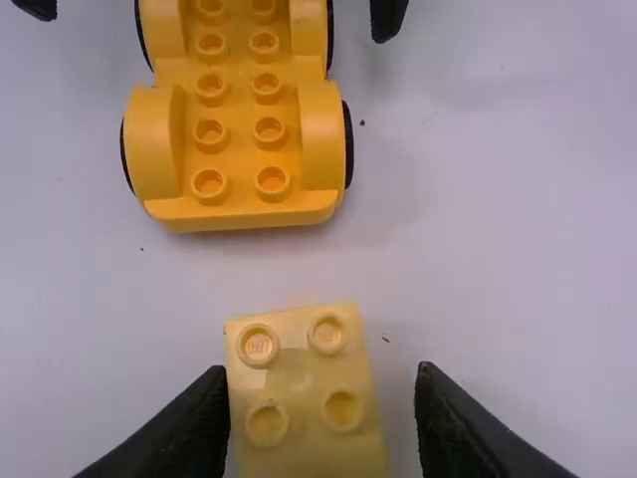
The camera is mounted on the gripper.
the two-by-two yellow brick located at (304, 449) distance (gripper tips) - 1.6 cm
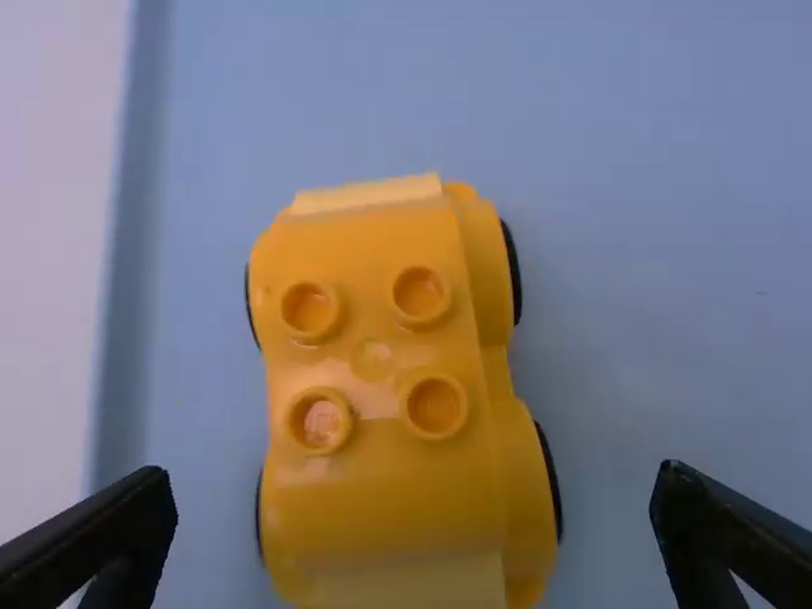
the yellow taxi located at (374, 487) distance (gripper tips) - 2.2 cm
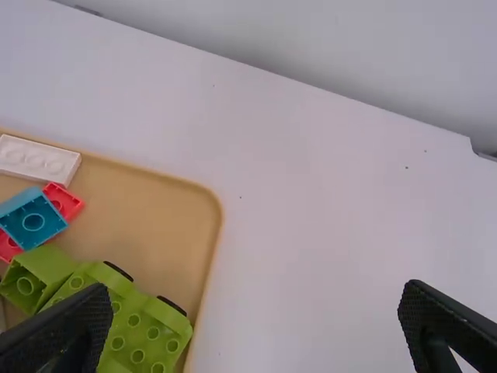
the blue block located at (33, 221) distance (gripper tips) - 19.9 cm
